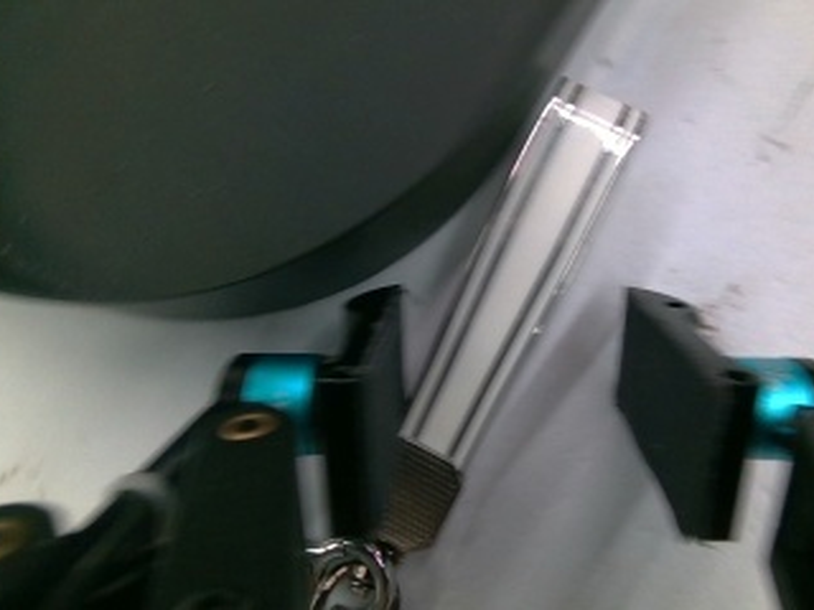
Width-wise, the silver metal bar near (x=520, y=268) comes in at 1.9 cm.
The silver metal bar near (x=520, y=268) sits 11.4 cm from the camera.
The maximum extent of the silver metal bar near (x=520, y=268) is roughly 8.2 cm.
